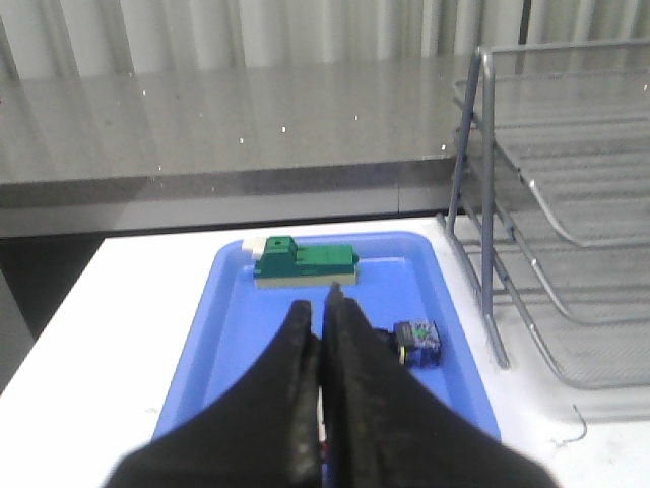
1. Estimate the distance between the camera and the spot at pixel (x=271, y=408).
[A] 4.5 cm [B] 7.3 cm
B
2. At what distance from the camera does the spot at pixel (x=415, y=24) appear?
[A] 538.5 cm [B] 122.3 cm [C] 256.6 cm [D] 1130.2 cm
B
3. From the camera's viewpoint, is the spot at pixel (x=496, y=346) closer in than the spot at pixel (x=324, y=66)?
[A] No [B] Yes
B
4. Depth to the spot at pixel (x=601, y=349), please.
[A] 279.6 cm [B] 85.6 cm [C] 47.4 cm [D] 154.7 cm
C
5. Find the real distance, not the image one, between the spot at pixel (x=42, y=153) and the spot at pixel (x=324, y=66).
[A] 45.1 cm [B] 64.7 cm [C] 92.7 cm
B
